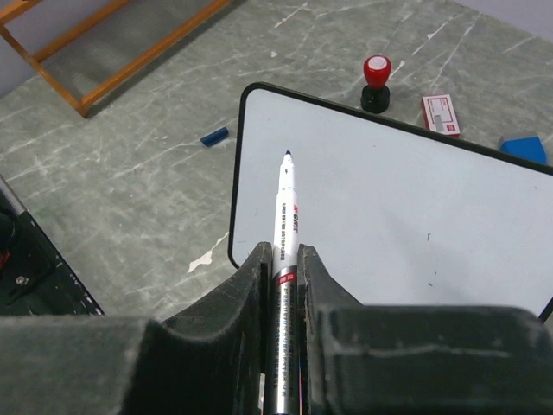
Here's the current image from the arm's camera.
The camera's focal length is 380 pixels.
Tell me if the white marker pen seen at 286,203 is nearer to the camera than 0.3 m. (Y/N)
Y.
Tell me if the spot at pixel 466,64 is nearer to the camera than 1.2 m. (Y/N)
Y.
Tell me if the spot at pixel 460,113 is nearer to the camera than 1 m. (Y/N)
Y.
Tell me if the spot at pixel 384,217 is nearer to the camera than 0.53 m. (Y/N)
Y.
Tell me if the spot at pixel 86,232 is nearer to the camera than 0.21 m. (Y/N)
N.
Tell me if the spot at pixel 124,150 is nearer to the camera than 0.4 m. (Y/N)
N.
